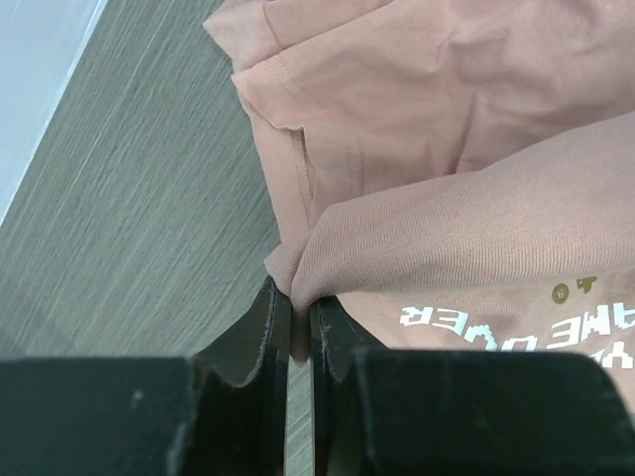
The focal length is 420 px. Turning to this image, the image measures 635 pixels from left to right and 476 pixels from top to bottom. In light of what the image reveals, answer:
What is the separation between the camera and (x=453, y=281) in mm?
130

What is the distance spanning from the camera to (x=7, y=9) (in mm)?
226

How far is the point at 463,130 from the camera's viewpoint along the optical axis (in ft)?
0.66

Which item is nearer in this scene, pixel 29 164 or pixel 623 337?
pixel 623 337

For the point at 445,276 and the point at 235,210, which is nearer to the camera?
the point at 445,276

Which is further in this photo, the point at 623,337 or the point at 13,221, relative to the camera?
the point at 13,221

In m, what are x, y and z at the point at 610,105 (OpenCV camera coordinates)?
(0.125, -0.057, 0.180)

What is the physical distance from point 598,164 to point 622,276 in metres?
0.05

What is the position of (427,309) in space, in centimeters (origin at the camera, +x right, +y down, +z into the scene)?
(4.3, 2.8, 16.7)

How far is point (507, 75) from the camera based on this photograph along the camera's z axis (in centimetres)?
18.9

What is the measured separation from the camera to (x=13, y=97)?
0.878 feet

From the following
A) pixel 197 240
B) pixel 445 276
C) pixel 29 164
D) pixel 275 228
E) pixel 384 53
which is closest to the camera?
pixel 445 276

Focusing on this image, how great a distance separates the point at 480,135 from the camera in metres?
0.20

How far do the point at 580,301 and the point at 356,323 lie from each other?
0.375ft

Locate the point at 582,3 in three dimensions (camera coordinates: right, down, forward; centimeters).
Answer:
(10.9, -9.6, 17.3)

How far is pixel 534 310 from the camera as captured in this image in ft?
0.55

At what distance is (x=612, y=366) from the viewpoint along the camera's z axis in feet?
0.60

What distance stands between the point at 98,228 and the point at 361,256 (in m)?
0.25

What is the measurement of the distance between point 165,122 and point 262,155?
8.3cm

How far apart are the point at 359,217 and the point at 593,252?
0.246 ft

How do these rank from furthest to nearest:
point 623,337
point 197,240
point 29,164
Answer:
1. point 29,164
2. point 197,240
3. point 623,337

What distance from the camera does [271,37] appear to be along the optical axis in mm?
213

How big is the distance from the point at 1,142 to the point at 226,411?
1.084 feet
